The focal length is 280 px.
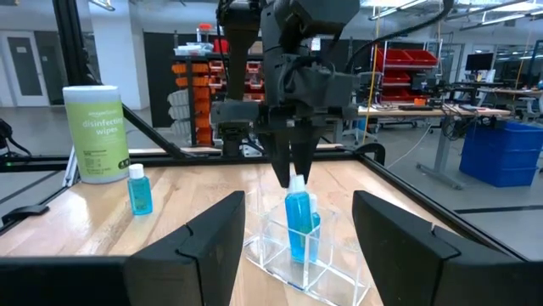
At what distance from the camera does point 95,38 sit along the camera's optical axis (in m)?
5.180

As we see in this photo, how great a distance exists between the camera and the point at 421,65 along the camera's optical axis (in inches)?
192.98

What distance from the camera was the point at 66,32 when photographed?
619mm

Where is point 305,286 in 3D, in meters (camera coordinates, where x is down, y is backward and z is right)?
(0.154, -0.319, 0.038)

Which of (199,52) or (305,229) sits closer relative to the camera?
(305,229)

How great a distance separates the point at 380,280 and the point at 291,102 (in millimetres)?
236

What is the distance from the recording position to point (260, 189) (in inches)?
23.42

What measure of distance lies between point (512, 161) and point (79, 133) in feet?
11.423

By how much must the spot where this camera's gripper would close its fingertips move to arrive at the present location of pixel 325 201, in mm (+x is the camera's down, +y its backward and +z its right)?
(75, -433, 92)

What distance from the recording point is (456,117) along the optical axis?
2.769m

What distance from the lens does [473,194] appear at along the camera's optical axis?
261.0 centimetres

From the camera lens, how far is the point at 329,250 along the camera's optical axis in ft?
1.294

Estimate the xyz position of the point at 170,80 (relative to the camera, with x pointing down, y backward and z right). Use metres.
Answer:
(-1.032, -3.813, -1.423)

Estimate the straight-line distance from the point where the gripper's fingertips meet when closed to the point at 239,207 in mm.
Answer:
29

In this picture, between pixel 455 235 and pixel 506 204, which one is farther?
pixel 506 204

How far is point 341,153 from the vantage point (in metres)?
0.806

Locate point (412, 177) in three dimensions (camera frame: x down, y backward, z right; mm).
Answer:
(245, -2962, 1511)

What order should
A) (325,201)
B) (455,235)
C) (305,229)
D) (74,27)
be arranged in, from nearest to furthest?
(455,235) → (305,229) → (325,201) → (74,27)

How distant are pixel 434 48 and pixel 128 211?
623.2 cm

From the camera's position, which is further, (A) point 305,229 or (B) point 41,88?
(B) point 41,88

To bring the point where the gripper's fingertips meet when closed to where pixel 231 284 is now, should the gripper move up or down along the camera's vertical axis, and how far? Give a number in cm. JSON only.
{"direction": "down", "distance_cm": 2.2}

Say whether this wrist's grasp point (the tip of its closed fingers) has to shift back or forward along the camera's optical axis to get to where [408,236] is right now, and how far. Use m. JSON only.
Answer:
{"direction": "back", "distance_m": 0.039}

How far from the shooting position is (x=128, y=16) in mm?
5092

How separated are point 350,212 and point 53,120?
5.625m

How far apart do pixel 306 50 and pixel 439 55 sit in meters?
5.860

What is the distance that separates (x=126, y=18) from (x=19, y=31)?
184.3cm

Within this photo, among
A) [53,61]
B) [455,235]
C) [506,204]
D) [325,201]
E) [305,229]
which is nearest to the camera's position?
[455,235]
